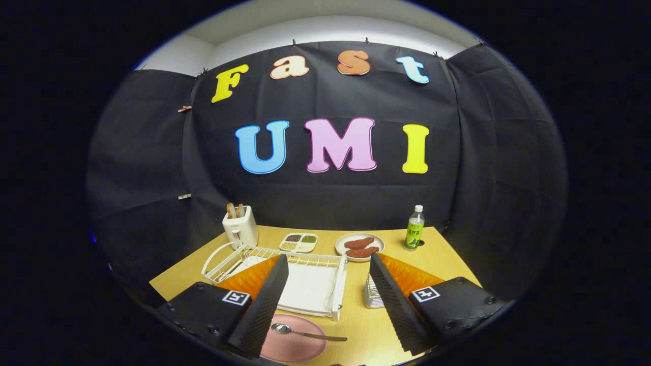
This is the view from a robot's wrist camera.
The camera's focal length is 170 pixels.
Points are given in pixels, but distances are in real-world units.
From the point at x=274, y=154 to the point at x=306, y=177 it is 0.215m.
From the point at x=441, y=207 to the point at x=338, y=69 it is 1.101m.
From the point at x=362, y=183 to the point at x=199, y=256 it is 0.902m.
